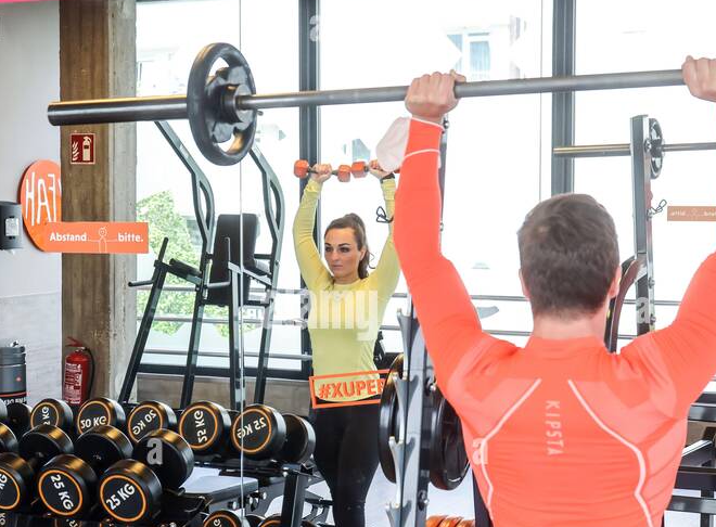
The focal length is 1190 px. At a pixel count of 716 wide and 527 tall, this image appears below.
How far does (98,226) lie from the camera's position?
3.89m

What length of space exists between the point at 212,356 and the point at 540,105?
51.4 inches

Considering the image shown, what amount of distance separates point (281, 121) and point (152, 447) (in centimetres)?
109

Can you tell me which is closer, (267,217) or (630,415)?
(630,415)

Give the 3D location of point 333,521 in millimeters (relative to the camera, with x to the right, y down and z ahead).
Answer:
(-82, 872, 3964)

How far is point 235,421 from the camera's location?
3809 millimetres

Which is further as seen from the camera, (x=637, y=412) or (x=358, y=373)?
(x=358, y=373)

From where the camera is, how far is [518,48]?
3367 mm

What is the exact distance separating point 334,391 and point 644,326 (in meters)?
1.02

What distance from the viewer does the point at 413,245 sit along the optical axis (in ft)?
6.13

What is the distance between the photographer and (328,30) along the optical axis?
3533 millimetres

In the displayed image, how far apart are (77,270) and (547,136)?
159cm

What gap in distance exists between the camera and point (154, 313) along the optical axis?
12.7 feet

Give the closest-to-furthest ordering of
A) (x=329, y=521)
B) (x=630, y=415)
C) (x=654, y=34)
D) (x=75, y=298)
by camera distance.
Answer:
(x=630, y=415) < (x=654, y=34) < (x=75, y=298) < (x=329, y=521)

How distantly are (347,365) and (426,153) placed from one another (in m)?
1.95

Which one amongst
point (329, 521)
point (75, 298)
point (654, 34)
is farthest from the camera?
point (329, 521)

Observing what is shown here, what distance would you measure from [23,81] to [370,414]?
1643 millimetres

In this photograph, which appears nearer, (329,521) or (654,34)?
(654,34)

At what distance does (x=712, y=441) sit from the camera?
3.44 m

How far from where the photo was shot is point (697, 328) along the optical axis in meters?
1.63

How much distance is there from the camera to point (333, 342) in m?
3.81

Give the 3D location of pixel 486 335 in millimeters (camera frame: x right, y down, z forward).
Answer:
(192, 108, 1777)

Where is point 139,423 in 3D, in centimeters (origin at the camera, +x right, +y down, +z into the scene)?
(-71, 52, 378)
